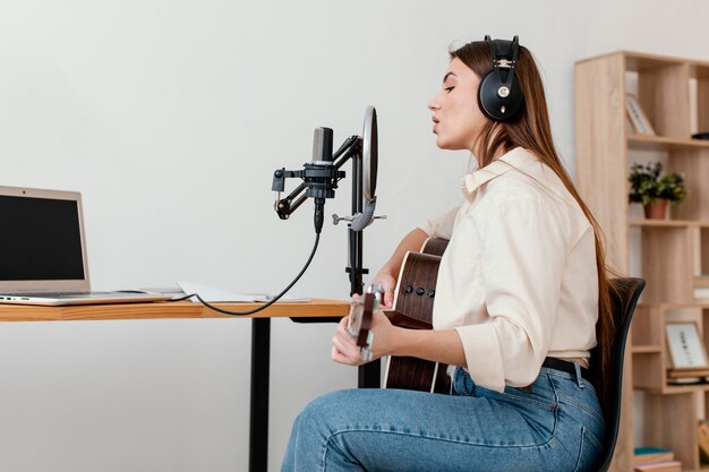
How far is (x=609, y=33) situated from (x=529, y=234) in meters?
2.59

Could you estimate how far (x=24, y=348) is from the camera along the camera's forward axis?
256 centimetres

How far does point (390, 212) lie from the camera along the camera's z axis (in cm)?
315

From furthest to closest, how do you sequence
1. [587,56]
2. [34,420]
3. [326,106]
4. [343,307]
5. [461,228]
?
[587,56]
[326,106]
[34,420]
[343,307]
[461,228]

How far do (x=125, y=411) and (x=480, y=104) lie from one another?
1.62 meters

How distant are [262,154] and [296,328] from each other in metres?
0.61

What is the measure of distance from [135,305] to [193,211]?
43.7 inches

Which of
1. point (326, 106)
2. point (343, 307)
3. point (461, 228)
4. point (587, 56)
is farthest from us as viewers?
point (587, 56)

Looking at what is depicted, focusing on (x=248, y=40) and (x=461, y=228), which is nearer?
(x=461, y=228)

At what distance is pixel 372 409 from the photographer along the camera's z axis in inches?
53.7

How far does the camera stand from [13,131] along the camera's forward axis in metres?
2.54

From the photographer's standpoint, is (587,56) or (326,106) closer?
(326,106)

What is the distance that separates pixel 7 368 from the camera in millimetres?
2531

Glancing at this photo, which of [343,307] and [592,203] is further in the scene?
[592,203]

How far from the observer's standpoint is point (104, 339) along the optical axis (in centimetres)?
268

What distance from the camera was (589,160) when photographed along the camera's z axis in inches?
138

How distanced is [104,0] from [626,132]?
207cm

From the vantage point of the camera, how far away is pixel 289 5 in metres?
2.97

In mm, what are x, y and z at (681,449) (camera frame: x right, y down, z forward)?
(1320, 865, 3541)

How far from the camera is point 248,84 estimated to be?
2902 mm

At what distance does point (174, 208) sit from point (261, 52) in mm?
604

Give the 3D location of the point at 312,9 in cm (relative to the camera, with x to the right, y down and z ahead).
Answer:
(-15, -78, 302)

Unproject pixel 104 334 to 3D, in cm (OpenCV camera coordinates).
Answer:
(-76, 30, 268)
